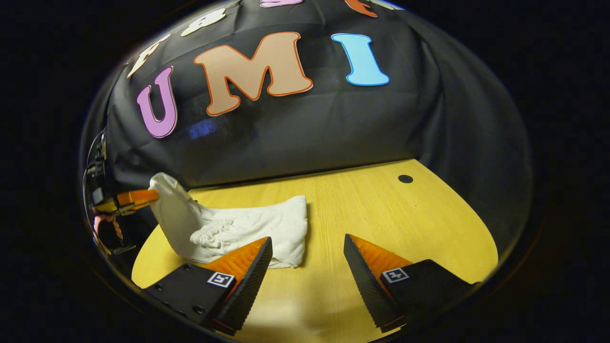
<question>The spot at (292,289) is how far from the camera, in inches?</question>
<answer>8.7 in.</answer>
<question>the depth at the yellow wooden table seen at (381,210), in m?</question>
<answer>0.377 m.</answer>
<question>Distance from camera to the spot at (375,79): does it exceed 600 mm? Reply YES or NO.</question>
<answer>NO.</answer>
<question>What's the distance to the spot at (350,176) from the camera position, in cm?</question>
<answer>55.2 cm.</answer>
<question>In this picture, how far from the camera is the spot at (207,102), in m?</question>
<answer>0.383 m.</answer>
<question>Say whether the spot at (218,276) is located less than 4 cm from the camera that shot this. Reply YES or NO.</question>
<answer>NO.</answer>
